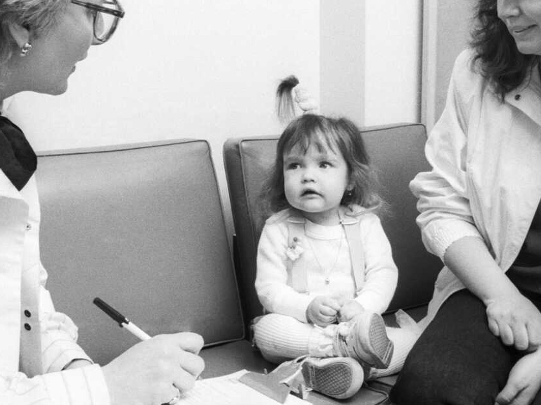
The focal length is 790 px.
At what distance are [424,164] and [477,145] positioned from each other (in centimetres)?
58

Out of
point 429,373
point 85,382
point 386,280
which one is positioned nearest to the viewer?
point 85,382

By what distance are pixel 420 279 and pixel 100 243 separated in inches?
37.2

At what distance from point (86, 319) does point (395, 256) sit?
885 mm

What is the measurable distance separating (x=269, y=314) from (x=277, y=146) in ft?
1.53

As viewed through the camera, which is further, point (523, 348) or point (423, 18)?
point (423, 18)

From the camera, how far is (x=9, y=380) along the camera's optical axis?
104 cm

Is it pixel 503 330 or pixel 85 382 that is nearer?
pixel 85 382

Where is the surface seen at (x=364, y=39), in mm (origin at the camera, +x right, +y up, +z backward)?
(302, 526, -2526)

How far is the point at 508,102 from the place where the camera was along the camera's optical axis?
69.2 inches

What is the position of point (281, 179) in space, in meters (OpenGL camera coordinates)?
(0.03, 0.06, -2.03)

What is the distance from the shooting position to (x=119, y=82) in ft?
6.94

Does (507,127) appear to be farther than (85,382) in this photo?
Yes

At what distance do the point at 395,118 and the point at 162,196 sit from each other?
3.63 feet

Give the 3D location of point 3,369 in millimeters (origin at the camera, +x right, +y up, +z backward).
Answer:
(-374, -234, -1095)

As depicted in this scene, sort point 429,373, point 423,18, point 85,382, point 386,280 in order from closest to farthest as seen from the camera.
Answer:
point 85,382 < point 429,373 < point 386,280 < point 423,18

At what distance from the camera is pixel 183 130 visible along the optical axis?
228cm

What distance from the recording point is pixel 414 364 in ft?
5.23

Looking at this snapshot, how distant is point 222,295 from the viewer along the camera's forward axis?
2.01 metres

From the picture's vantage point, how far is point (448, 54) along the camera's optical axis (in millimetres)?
2667

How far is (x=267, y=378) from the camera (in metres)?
1.43

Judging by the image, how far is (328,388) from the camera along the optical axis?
1649 mm

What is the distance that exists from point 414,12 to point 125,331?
61.2 inches
